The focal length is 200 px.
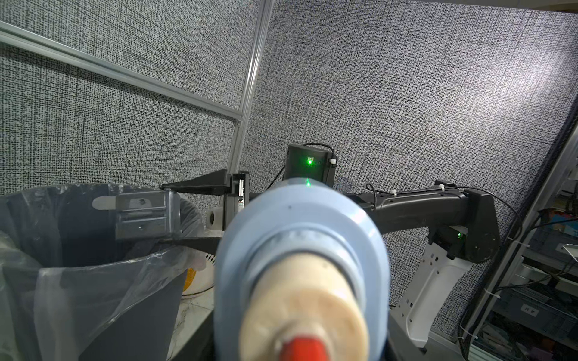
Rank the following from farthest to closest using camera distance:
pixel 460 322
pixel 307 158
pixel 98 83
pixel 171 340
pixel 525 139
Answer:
pixel 460 322 > pixel 525 139 > pixel 98 83 > pixel 307 158 > pixel 171 340

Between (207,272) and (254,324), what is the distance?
63.5 centimetres

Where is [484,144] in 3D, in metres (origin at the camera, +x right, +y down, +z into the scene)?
(0.544, -0.108, 0.580)

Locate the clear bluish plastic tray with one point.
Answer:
(143,214)

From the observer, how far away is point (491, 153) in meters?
0.577

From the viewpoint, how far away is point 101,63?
41.0cm

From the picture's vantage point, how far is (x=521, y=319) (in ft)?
4.191

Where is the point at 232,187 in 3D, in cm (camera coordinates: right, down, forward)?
(-7.9, 0.4, 25.3)

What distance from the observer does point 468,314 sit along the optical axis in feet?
2.018

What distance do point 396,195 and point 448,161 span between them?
43.9 centimetres

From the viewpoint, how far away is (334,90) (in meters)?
0.723

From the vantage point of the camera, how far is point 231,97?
2.605ft

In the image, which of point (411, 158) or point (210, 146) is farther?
point (210, 146)

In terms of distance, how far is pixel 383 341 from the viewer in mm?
72

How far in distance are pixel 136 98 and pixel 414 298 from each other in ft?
2.547

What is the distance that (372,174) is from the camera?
703mm

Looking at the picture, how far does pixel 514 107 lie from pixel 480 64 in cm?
14.2

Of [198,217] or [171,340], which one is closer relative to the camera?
[171,340]

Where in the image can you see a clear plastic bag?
[103,281]
